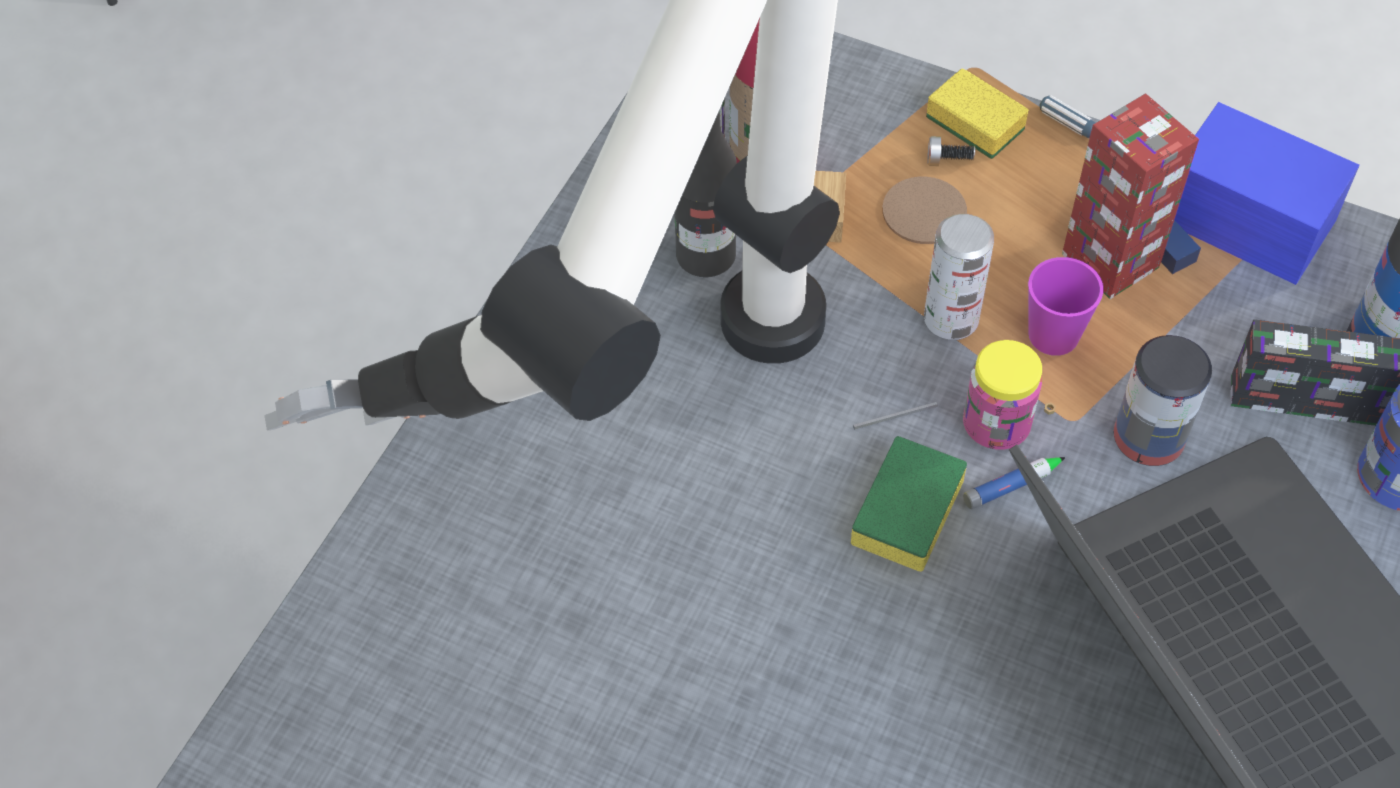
Give me the range from the camera to the coaster seen at (921, 207). Report lengths in metres.
approximately 1.9 m
How far off is the surface at (795, 140) from whoever took this picture? Report lengths in metres.
approximately 1.5 m
How far from the can seen at (958, 276) is the surface at (924, 518)? Report lengths in metres.
approximately 0.2 m
Please report the distance between the lens and the marker seen at (1007, 483). Report lengths in metres.
approximately 1.7 m
